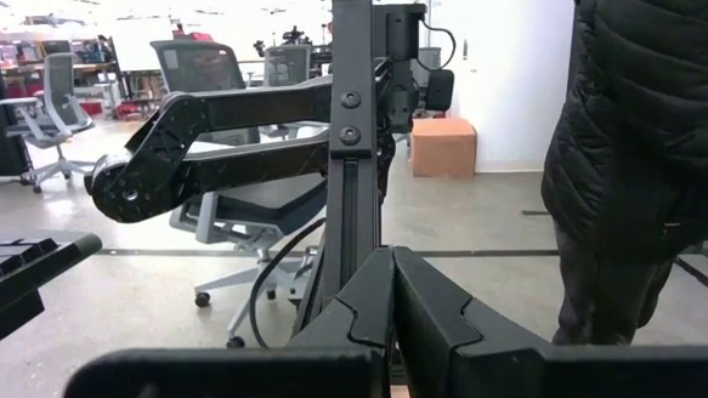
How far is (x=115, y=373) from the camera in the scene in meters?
0.034

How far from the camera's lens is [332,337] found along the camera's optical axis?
0.198 ft

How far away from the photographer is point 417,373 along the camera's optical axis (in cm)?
8.0

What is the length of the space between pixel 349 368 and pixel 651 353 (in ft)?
0.090

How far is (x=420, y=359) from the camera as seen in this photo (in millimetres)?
76

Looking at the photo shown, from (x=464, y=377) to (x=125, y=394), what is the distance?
4.2 centimetres

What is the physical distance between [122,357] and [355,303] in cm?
4.3

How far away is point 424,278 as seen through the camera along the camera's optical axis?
8.3 centimetres

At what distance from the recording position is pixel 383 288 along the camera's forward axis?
7.8 centimetres

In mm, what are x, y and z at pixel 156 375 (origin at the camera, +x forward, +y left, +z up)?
(34, 17, -15)

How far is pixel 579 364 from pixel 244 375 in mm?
29

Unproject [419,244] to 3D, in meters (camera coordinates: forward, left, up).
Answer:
(2.067, -0.346, -0.241)

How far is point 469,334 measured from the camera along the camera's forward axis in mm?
61

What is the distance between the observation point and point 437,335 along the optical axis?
0.213ft

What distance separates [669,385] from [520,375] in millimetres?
12

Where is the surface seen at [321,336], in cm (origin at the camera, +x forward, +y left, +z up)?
(6.1, 0.5, -2.1)

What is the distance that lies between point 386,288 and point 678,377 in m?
0.051

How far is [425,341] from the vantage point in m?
0.073
